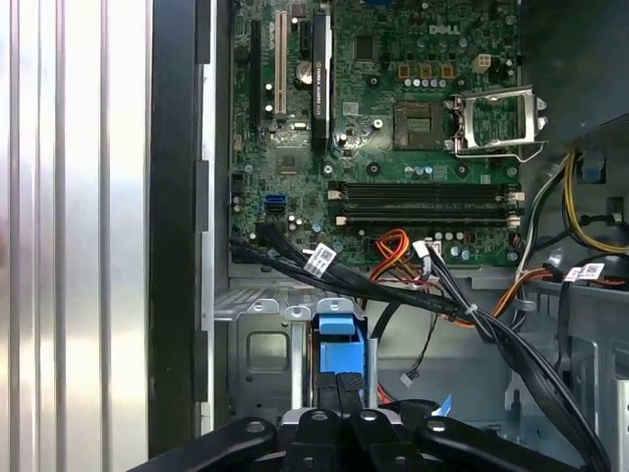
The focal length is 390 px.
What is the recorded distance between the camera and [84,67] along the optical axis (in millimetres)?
345

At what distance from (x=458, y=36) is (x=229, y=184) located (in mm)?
232

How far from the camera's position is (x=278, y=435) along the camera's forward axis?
4.21 inches

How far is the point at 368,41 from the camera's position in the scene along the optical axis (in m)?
0.331

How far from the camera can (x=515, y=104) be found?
1.084 feet

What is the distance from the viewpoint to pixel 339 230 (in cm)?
32.5

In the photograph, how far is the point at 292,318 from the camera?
0.184m

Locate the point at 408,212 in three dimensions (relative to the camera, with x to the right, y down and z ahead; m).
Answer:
(0.078, -0.022, 0.317)

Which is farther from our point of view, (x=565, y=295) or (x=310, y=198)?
(x=310, y=198)

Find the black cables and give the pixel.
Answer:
[393, 290]

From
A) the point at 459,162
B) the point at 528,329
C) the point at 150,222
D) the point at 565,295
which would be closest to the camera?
the point at 150,222

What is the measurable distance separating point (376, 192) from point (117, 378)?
10.92 inches

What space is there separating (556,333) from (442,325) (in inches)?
3.71

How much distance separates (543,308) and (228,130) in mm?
282

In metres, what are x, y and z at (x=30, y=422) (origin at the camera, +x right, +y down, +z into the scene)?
(-0.247, 0.160, 0.339)

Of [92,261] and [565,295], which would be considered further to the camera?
[92,261]

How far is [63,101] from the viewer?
13.53 inches

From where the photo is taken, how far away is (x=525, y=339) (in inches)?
11.21
